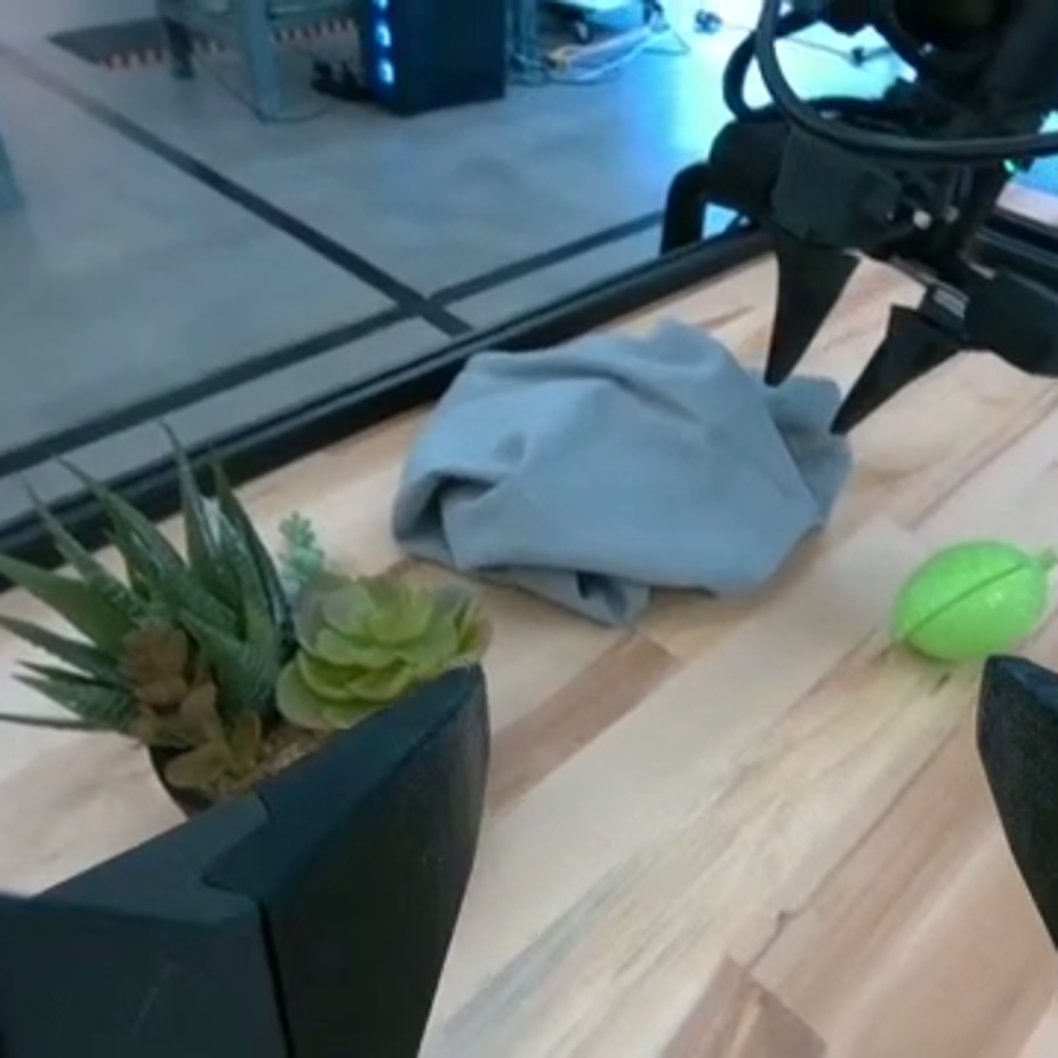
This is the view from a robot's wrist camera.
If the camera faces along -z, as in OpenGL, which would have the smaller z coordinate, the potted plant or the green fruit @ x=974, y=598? the green fruit
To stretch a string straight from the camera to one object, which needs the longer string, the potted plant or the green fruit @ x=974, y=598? the green fruit
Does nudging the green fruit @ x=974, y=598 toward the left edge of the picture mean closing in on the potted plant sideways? yes
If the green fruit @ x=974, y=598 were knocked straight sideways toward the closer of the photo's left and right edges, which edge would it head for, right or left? right
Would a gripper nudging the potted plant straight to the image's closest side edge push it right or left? left
